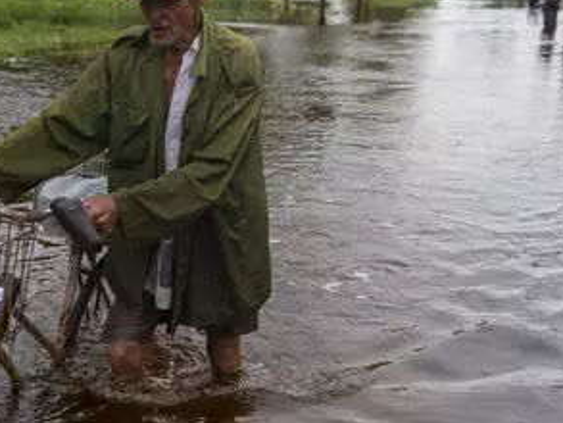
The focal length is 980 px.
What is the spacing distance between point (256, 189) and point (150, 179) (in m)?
0.44

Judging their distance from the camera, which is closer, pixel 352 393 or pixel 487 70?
pixel 352 393

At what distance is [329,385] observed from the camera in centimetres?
524

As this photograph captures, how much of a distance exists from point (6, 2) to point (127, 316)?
35.5 m

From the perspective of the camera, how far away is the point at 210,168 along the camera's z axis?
12.2 feet

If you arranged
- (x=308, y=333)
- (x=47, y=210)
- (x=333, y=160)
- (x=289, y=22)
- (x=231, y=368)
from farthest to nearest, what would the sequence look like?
(x=289, y=22)
(x=333, y=160)
(x=308, y=333)
(x=231, y=368)
(x=47, y=210)

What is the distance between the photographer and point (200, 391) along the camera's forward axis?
4918 millimetres

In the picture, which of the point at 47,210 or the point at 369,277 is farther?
the point at 369,277

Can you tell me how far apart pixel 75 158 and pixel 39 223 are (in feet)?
1.96

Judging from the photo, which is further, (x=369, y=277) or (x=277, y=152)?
(x=277, y=152)

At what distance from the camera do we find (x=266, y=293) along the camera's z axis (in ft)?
13.8

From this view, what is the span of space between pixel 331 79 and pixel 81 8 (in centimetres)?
2274

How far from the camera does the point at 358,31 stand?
33003mm

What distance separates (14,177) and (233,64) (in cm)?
99

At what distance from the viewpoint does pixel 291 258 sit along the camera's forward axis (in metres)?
7.43

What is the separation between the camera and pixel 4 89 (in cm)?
1521

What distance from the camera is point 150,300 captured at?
13.7ft

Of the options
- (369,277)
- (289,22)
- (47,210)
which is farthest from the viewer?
(289,22)

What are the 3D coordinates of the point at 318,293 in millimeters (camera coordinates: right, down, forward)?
(238, 546, 6683)

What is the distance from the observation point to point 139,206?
11.6 ft

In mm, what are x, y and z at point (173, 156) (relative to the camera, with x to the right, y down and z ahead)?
(-432, -221, 3945)

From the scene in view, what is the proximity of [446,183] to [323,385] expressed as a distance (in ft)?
17.2

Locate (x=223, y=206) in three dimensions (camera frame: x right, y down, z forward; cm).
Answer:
(-23, -2, 396)
